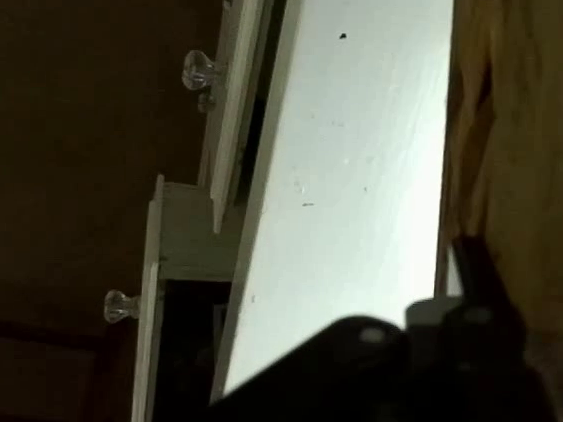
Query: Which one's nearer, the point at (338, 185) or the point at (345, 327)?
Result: The point at (345, 327)
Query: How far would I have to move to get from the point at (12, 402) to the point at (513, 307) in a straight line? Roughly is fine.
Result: 1703 mm
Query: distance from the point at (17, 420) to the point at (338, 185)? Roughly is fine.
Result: 1049 mm
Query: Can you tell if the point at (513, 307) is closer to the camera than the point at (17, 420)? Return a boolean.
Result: True
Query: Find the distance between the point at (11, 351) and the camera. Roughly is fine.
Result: 1592 mm
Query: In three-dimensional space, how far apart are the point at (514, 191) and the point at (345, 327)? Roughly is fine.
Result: 37 mm
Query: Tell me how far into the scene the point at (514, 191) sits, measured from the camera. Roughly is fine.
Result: 121 mm
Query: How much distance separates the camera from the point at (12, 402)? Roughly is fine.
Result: 1666 mm
